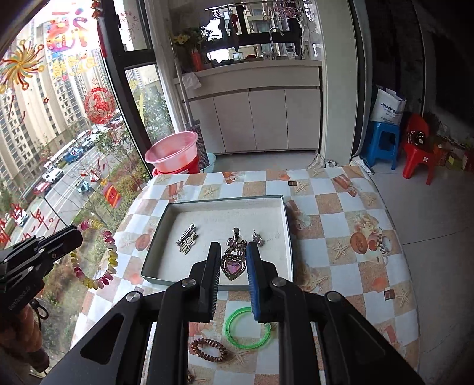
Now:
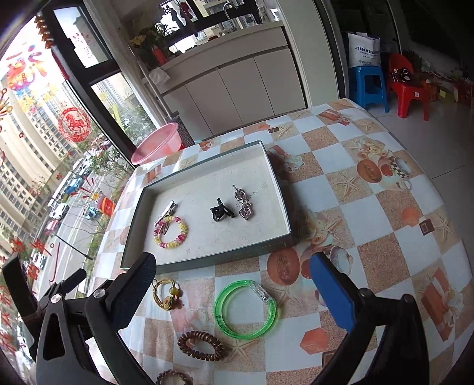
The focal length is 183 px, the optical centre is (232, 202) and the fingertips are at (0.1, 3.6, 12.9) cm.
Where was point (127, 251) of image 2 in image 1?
[147, 260]
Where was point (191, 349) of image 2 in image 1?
[201, 351]
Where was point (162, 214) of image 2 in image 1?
[184, 234]
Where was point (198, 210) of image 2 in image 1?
[216, 240]
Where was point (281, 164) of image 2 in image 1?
[293, 220]
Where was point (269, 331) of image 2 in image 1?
[262, 346]
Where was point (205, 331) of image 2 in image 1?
[213, 339]
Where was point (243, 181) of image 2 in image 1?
[260, 226]
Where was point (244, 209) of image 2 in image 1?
[259, 252]
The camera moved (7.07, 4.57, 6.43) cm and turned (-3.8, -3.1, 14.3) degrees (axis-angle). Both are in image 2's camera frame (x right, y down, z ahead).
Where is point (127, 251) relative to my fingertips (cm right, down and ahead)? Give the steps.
Match in image 1: (147, 260)
Lens distortion: too large to triangulate
Depth ≈ 29.2 cm
Right of the camera ≈ -19.7 cm
Down from the camera ≈ 9.3 cm
Offset = (right, down, depth) − fingertips = (-19.7, 9.3, 29.2) − (0.1, 3.6, 12.9) = (-19.8, 5.7, 16.3) cm
Between the fingers? no
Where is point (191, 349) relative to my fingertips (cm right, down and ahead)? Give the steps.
Match in image 1: (201, 351)
Lens distortion: too large to triangulate
Depth ≈ 16.3 cm
Right of the camera ≈ -4.9 cm
Down from the camera ≈ 17.7 cm
Offset = (right, down, depth) − fingertips = (-4.9, 17.7, 16.3) − (0.1, 3.6, 12.9) = (-5.0, 14.1, 3.4) cm
Between the fingers? no
